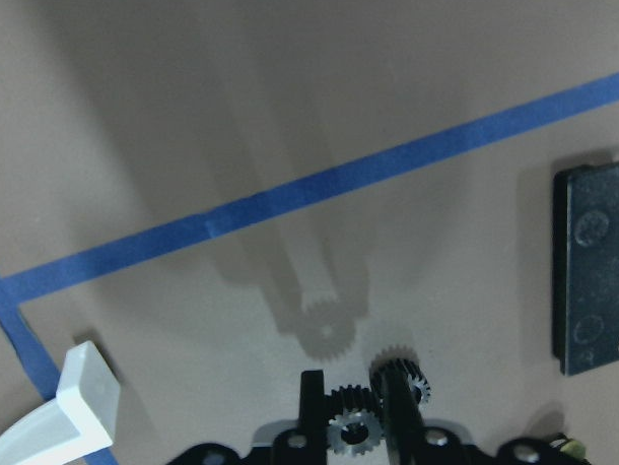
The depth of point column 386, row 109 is 152 mm.
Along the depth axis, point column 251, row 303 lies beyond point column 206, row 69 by 29 mm.
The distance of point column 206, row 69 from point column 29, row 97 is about 49 mm.
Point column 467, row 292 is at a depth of 183 mm.
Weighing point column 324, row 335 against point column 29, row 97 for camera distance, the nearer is point column 29, row 97.
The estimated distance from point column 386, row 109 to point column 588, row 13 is 75 mm.
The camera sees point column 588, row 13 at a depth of 153 mm.
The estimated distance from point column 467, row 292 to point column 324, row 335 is 58 mm.
